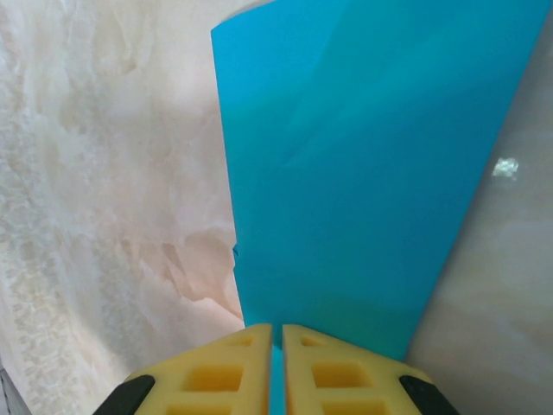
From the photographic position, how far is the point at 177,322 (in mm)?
134

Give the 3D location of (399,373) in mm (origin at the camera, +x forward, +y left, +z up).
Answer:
(64, -23, -31)

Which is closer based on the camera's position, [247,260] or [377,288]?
[377,288]

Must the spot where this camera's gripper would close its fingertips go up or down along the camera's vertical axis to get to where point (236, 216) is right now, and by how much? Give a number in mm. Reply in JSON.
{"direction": "up", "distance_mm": 34}

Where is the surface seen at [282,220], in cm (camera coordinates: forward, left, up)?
(8.8, -0.1, -0.2)

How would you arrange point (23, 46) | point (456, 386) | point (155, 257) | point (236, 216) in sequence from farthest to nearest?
1. point (23, 46)
2. point (155, 257)
3. point (236, 216)
4. point (456, 386)

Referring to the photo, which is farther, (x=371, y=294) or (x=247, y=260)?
(x=247, y=260)

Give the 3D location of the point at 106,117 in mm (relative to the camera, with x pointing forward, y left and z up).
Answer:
(142, 71, 39)

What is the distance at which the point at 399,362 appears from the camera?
0.241 ft

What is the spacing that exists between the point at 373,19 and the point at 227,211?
0.063 m

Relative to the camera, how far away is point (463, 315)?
0.210 ft

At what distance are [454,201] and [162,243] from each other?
104 millimetres

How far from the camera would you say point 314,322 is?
0.087 m

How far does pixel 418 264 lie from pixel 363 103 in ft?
0.112

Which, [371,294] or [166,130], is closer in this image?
[371,294]

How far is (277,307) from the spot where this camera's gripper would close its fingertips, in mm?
9

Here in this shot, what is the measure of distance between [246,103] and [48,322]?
281 mm

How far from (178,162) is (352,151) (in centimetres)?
6.5

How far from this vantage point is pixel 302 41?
0.074 meters

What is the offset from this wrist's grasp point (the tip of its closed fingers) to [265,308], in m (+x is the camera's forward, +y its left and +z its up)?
(0.004, 0.004, 0.008)

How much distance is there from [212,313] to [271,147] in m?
0.064

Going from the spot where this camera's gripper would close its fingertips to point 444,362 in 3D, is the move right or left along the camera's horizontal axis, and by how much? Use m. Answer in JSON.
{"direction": "right", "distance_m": 0.033}

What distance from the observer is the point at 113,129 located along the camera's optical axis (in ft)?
0.458

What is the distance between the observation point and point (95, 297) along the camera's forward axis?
0.190 meters

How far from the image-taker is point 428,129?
62mm

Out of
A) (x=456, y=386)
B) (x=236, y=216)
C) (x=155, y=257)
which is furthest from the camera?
(x=155, y=257)

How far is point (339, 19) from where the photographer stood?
6.8 centimetres
